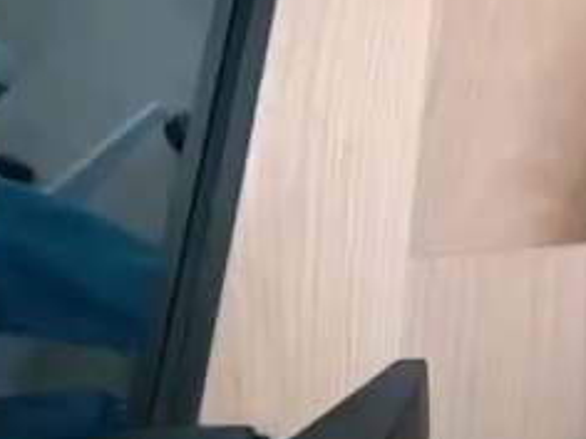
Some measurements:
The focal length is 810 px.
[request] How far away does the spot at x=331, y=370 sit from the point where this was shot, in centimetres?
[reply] About 16.4 centimeters
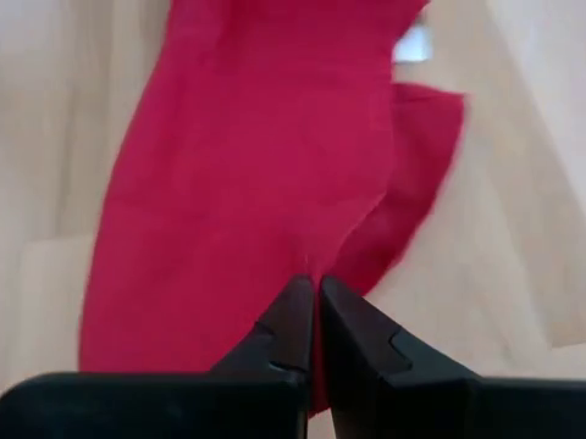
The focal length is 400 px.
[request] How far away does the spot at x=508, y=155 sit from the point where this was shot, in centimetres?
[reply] About 24.4 centimeters
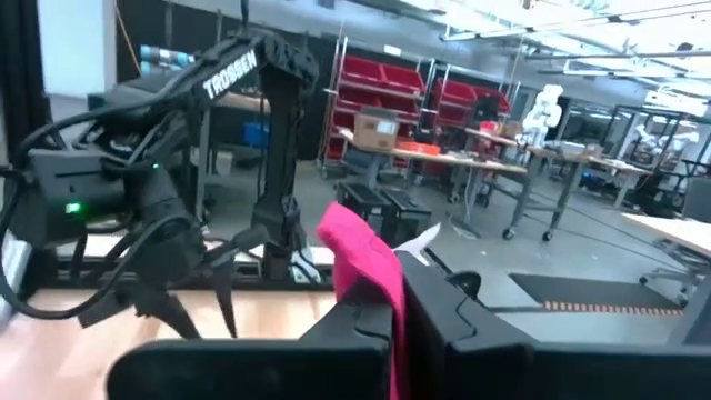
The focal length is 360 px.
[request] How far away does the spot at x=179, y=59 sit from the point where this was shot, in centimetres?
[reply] About 200.4 centimeters
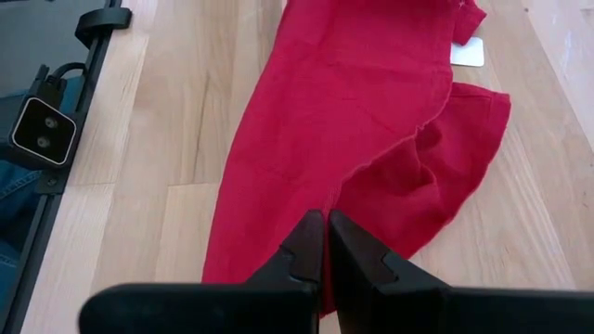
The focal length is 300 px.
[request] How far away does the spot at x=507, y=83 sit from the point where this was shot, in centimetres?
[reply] About 24.8 centimeters
